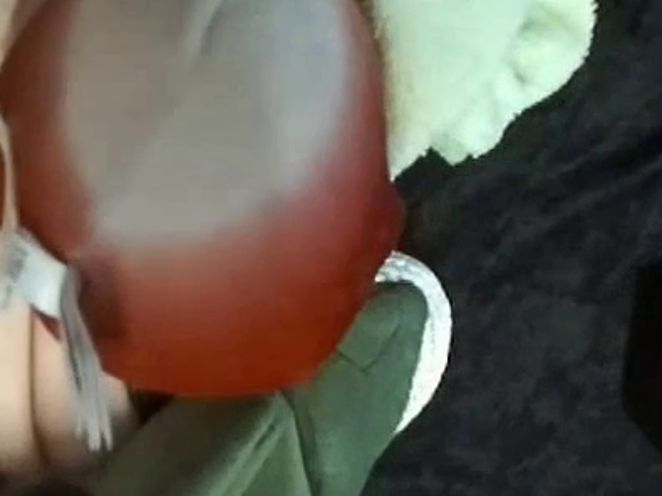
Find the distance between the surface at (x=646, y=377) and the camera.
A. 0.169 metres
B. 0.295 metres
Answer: A
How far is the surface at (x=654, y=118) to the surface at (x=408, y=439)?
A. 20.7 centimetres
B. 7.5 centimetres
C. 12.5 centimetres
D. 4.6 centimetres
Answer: C
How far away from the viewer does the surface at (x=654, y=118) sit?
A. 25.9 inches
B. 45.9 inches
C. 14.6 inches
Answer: C
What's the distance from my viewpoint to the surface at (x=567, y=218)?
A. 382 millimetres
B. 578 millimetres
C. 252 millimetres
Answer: A
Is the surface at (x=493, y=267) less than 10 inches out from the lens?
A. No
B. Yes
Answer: A
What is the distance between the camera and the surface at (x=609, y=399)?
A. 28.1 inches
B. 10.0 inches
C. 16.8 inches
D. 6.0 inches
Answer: C
